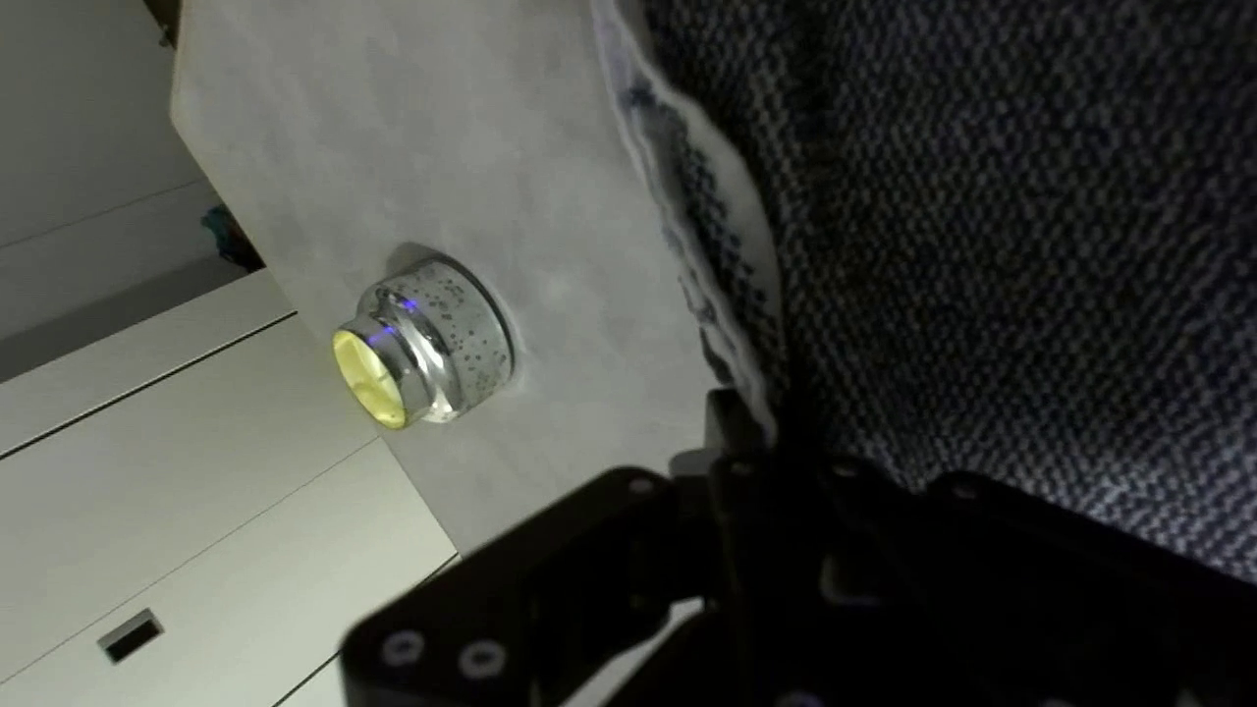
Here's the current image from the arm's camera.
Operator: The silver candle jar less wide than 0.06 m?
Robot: No.
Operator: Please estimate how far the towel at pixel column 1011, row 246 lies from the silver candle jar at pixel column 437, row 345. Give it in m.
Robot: Somewhere around 0.26 m.
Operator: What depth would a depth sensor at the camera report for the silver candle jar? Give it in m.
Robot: It's 0.35 m away.
